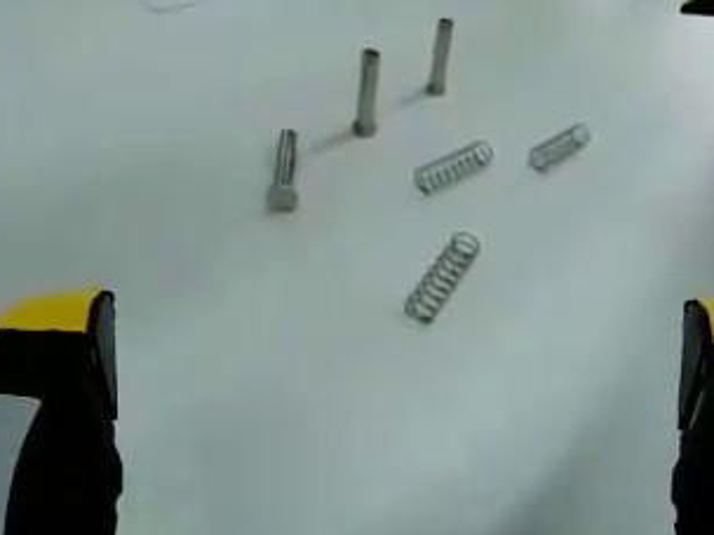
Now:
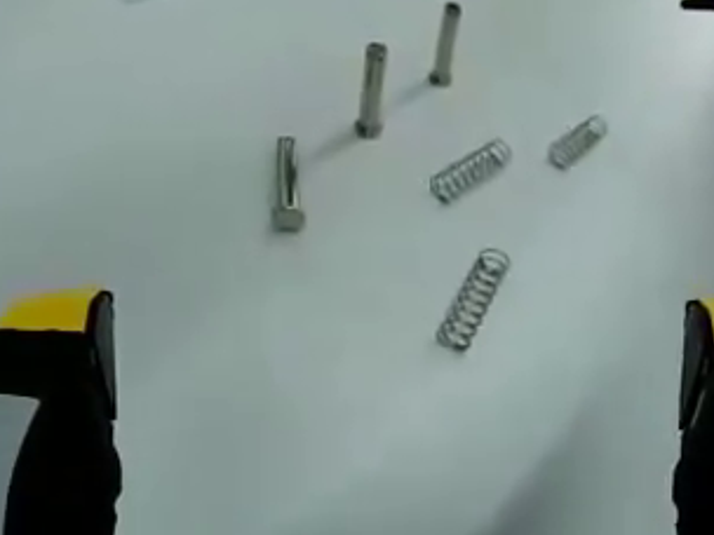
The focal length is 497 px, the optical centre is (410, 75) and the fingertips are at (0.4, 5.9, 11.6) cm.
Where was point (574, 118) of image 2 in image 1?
[558, 126]
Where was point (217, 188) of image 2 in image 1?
[222, 175]
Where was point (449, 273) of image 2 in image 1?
[424, 255]
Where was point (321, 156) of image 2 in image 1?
[319, 150]
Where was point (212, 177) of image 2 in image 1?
[219, 165]
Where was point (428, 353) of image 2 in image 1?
[397, 321]
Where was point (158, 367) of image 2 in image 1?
[158, 338]
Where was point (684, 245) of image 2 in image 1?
[663, 244]
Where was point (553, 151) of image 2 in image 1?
[534, 155]
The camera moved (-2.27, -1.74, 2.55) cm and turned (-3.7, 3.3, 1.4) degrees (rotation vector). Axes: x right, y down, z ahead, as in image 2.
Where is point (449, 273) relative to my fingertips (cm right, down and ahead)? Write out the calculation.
Same point in image 1: (424, 255)
Lens distortion: small
With the camera's turn undone = (424, 255) rotated by (3.7, -3.3, -1.4) degrees = (399, 219)
Shift in y = 219 - 273 = -54 px
Pixels from centre = 219 - 75 = 144 px
Depth = (focal length * move down - pixels from centre * move ahead) / shift = (497 * (-1.74) - 144 * 2.55) / (-54) = (-864.78 - 367.2) / (-54) = -1231.98 / (-54) = 22.8 cm
Right of the camera ≈ 1.9 cm
Down from the camera ≈ 9.6 cm
From the fingertips = (right, down, depth) - fingertips = (1.9, 9.6, 22.8) - (0.4, 5.9, 11.6) = (1.5, 3.7, 11.2) cm
Between the fingers? no
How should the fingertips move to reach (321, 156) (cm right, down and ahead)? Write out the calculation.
Same point in image 1: (319, 150)
Lens distortion: small
With the camera's turn undone = (319, 150) rotated by (3.7, -3.3, -1.4) degrees = (291, 121)
Shift in y = 121 - 156 = -35 px
Pixels from centre = 121 - 75 = 46 px
Depth = (focal length * move down - pixels from centre * move ahead) / shift = (497 * (-1.74) - 46 * 2.55) / (-35) = (-864.78 - 117.3) / (-35) = -982.08 / (-35) = 28.1 cm
Right of the camera = (x - centre x) * depth / focal length = (321 - 410) * 28.1 / 497 = -5.0 cm
Down from the camera = (y - centre y) * depth / focal length = (156 - 75) * 28.1 / 497 = 4.6 cm
From the fingertips = (right, down, depth) - fingertips = (-5.0, 4.6, 28.1) - (0.4, 5.9, 11.6) = (-5.4, -1.3, 16.5) cm
Between the fingers? no
